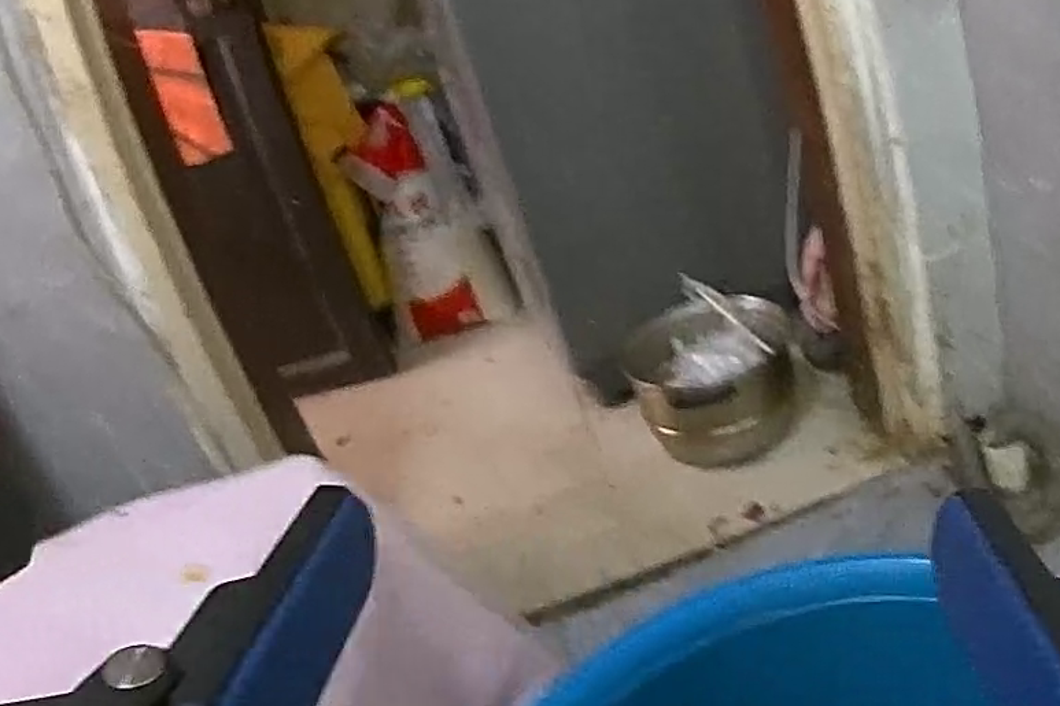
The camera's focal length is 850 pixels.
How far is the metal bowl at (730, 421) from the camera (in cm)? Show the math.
Physical span ≈ 20.7 cm
Edge pixels: (637, 397), (794, 370)
Span in pixels = √((794 - 637)² + (397 - 370)²) = 159 px
Depth = focal length · physical span / span in pixels = 850 · 20.7 / 159 = 110.7 cm
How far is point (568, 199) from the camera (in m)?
1.158
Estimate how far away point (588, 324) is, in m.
1.225
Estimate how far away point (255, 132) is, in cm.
139.8
